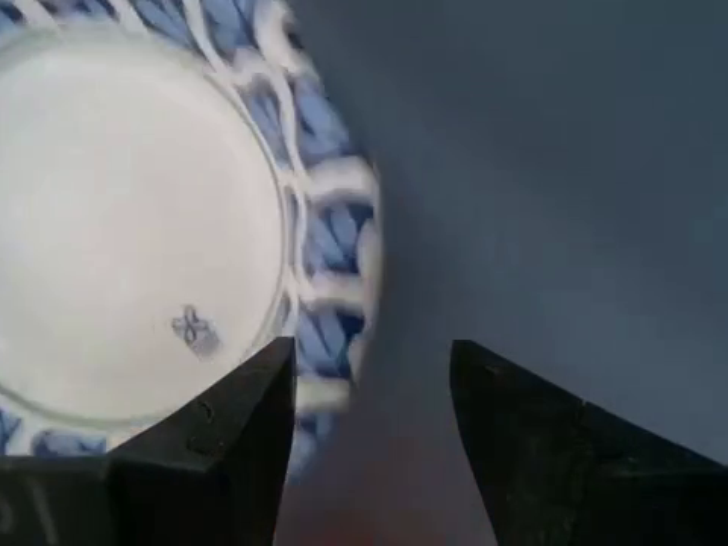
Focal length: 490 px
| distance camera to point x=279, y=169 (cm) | 14 |
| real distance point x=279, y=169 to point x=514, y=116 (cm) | 7 |
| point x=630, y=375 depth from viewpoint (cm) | 14 |
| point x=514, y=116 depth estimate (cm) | 14 |
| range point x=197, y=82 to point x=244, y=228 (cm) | 5 |
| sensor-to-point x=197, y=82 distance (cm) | 14 |
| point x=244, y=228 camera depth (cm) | 14 |
